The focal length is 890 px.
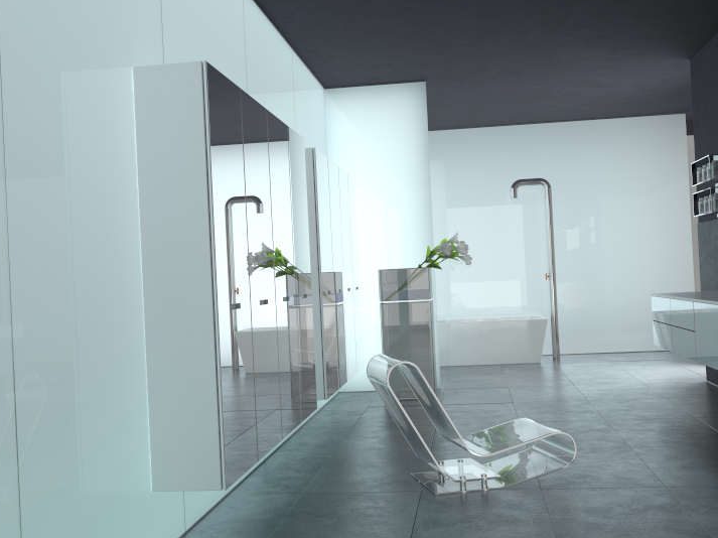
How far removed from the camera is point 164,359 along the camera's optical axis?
4626 millimetres

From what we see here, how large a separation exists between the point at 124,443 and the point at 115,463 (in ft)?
0.46

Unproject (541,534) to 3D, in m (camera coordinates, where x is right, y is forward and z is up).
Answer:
(0.97, 4.77, -1.42)

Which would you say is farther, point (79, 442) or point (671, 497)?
point (671, 497)

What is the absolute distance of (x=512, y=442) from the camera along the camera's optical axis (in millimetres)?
5895

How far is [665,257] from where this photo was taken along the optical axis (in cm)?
1429

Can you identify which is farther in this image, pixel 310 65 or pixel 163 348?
pixel 310 65

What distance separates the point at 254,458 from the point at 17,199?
2351 millimetres

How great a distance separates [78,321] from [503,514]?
8.94 feet

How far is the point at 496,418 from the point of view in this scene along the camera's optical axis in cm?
858

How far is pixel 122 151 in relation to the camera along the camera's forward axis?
446 centimetres

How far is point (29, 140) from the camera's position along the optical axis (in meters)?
3.51

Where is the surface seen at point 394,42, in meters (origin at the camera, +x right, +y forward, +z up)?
(0.36, 9.10, 2.31)

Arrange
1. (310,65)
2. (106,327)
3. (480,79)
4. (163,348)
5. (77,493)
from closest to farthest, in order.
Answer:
1. (77,493)
2. (106,327)
3. (163,348)
4. (310,65)
5. (480,79)

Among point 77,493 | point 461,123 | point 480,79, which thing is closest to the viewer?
point 77,493

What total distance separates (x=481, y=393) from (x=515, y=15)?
4316mm

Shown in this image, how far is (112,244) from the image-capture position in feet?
14.0

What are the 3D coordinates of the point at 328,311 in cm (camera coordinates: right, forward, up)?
(-28, 813, -39)

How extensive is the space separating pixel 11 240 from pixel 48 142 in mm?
535

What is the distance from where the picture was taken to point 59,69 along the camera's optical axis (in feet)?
12.5

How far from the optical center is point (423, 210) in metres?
10.9

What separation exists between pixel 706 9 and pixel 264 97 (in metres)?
4.28

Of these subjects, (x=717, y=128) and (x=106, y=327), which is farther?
(x=717, y=128)
